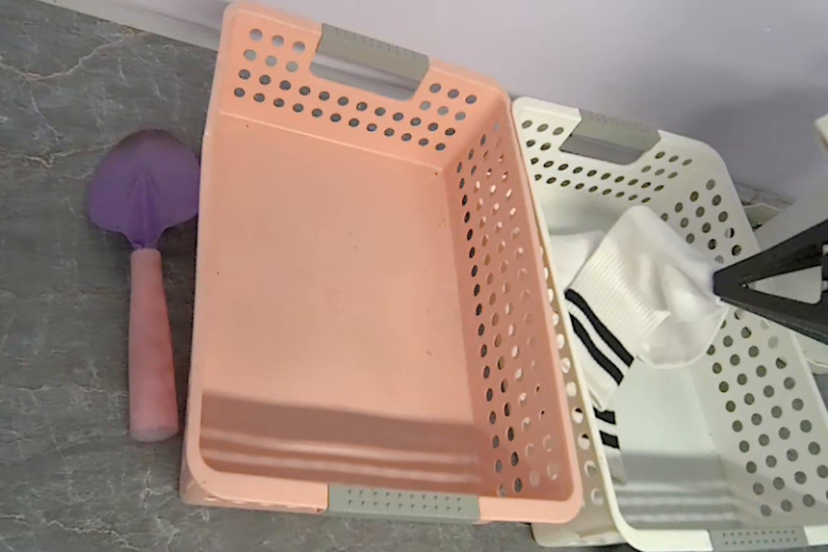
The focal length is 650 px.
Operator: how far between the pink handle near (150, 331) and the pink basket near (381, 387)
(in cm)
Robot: The distance is about 15.2 centimeters.
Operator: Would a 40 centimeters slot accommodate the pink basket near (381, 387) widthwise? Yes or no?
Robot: yes
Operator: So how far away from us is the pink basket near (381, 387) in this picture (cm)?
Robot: Around 42.2 centimeters.
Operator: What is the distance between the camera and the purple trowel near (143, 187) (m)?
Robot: It's about 0.400 meters away.
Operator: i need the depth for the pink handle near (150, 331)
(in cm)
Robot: Looks like 36.2 centimeters.
